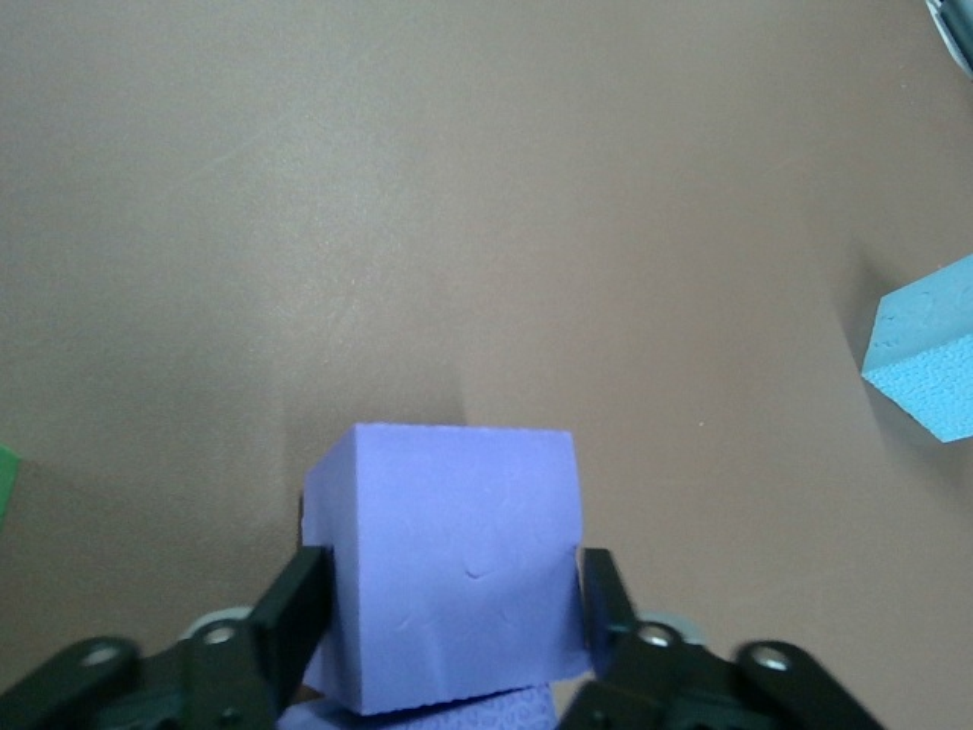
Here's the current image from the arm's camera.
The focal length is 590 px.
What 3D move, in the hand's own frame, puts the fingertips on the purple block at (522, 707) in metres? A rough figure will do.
right: 0.02m / down: 0.01m / back: 0.04m
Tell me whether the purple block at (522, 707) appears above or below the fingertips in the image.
below
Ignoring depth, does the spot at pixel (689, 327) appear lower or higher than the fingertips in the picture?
higher
